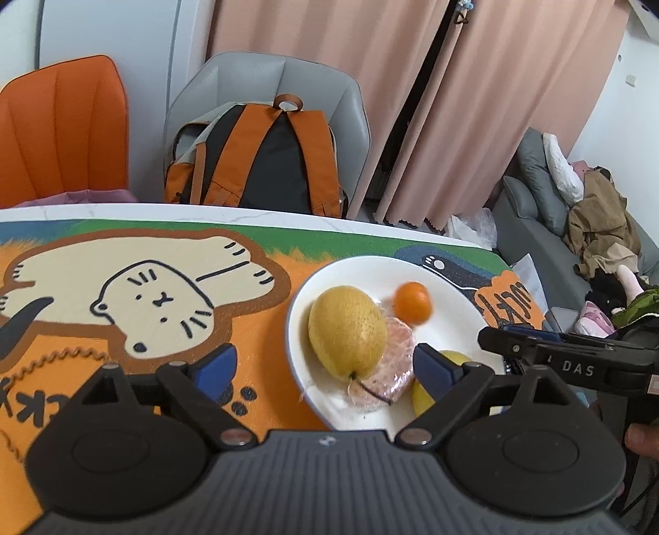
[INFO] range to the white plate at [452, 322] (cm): 30
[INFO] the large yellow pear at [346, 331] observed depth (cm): 21
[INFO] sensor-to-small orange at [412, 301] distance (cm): 28
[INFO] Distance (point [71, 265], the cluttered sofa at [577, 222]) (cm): 224
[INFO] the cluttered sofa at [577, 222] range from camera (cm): 144
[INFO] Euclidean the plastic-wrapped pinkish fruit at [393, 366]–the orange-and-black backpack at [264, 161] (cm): 47
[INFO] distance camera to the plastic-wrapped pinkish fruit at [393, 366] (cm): 24
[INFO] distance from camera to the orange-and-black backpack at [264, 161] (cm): 56
